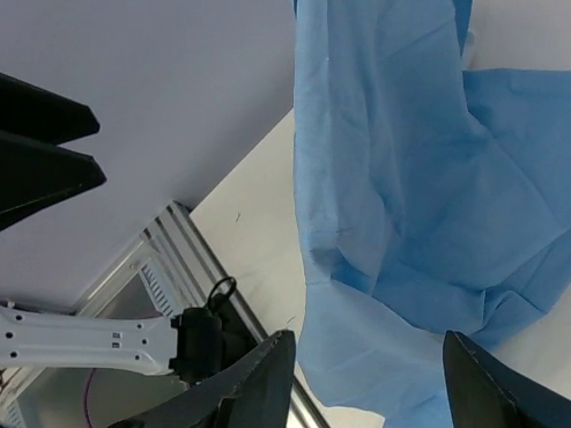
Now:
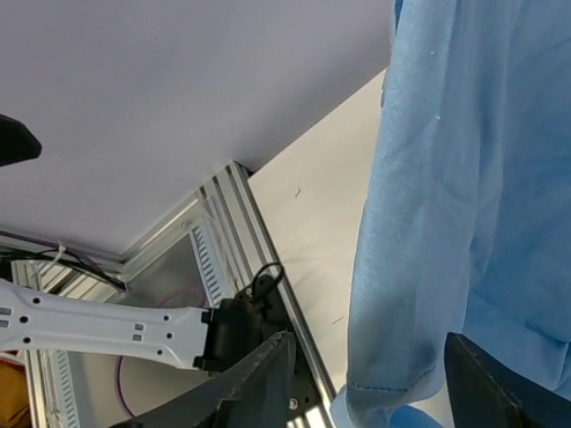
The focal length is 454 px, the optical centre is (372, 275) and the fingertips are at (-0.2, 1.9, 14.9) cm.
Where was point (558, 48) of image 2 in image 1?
[417, 44]
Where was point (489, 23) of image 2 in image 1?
[354, 17]
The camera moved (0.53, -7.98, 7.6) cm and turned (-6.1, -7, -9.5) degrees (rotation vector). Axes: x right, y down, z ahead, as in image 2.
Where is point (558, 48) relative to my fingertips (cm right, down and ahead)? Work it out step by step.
Same point in image 1: (417, 44)
Lens distortion: small
Without the rotation = (417, 44) rotated by (6.1, 7, 9.5) degrees = (524, -11)
Parallax in y = -11 - 48 = -59 px
Pixels from centre = -11 - 275 = -286 px
Depth = (focal length × move down - pixels from centre × move ahead) / parallax = (454 × (-7.98) - (-286) × 7.6) / (-59) = (-3622.92 - (-2173.6)) / (-59) = -1449.32 / (-59) = 24.6 cm
Right of the camera ≈ 10.2 cm
Down from the camera ≈ -12.5 cm
From the fingertips = (right, down, depth) - fingertips = (10.2, -12.5, 24.6) - (-0.2, 1.9, 14.9) = (10.4, -14.4, 9.7) cm
Between the fingers? no
